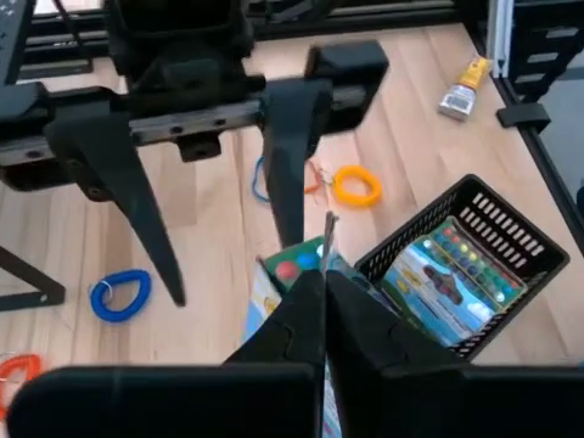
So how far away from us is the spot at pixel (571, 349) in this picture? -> 35.1 centimetres.
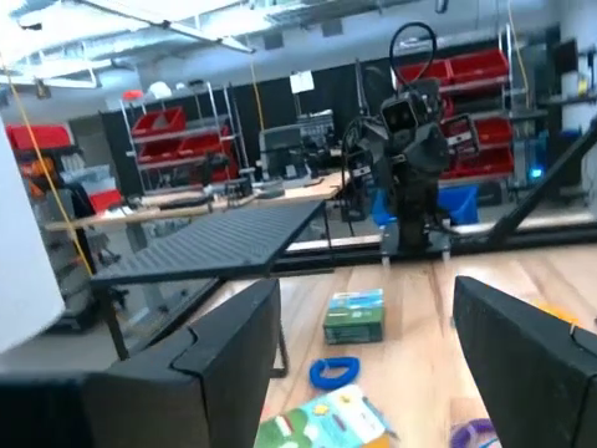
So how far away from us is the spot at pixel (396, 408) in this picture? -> 36.6 centimetres.
